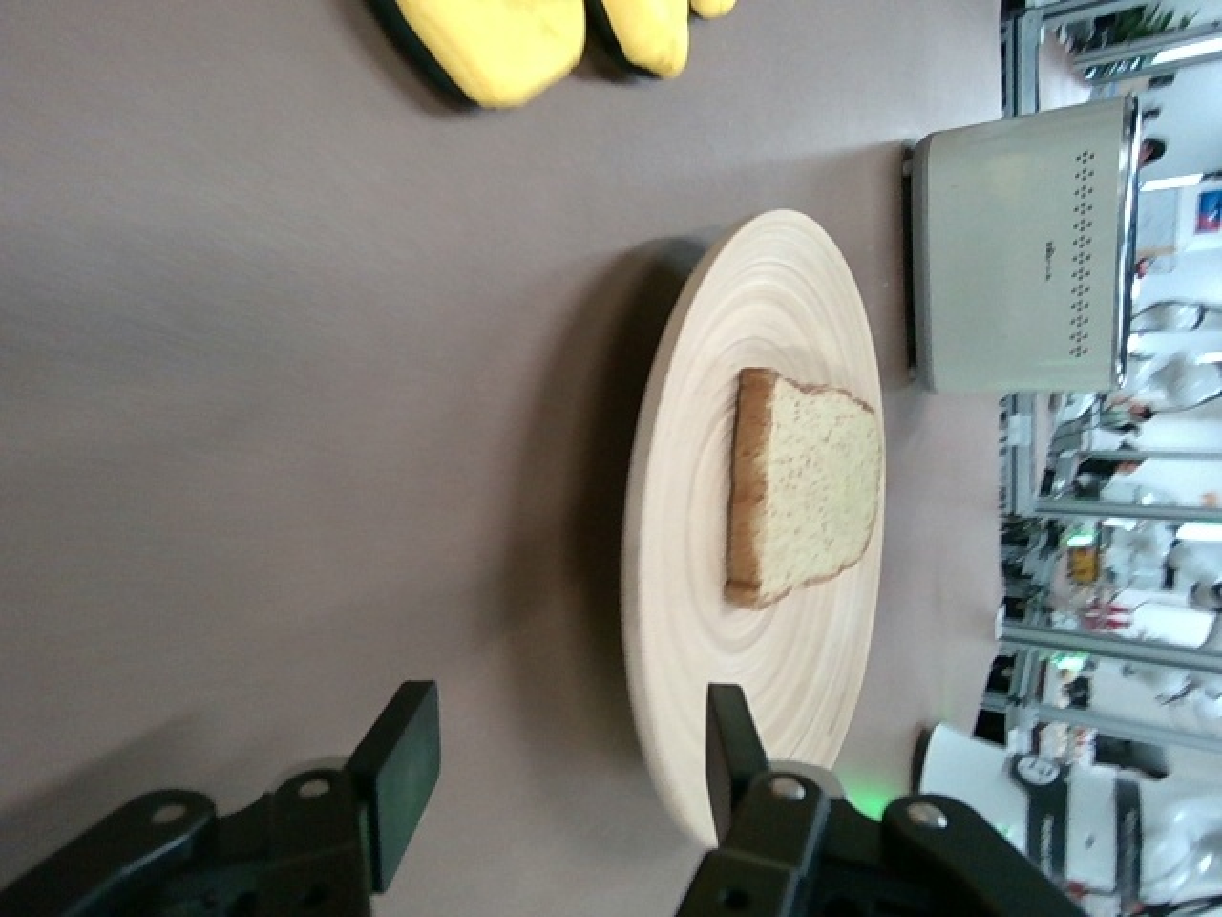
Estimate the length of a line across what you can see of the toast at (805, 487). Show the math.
Real size ≈ 10.9 cm
Edge pixels: (799, 588), (812, 384)
Apparent size = √((812 − 799)² + (588 − 384)²) = 204 px
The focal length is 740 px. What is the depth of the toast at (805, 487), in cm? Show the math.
Distance from the camera = focal length × real size ÷ apparent size = 740 × 10.9 ÷ 204 = 39.5 cm
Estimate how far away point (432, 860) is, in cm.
23.1
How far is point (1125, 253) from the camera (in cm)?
60.1
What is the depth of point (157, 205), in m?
0.157
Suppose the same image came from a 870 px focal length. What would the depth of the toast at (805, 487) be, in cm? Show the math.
Distance from the camera = focal length × real size ÷ apparent size = 870 × 10.9 ÷ 204 = 46.5 cm
